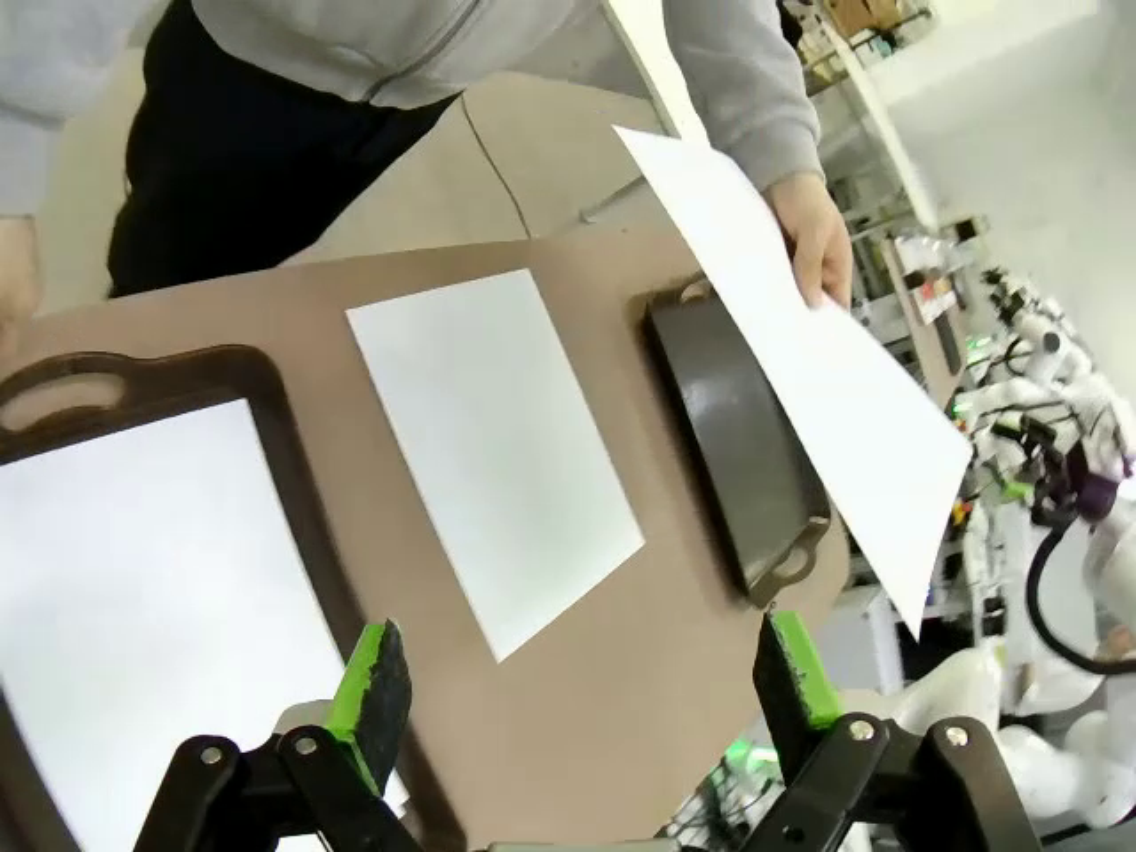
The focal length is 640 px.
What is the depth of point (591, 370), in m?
0.640
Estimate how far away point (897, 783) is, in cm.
8.5
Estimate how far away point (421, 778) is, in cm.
38.7
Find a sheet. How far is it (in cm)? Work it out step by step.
Pixel: (467, 362)
Edges: (436, 290), (569, 605)
Size in the image = √((569 - 436)² + (605 - 290)²) = 342 px
True size ≈ 29.5 cm
Distance from the camera = focal length × true size / size in the image = 640 × 29.5 / 342 = 55.2 cm
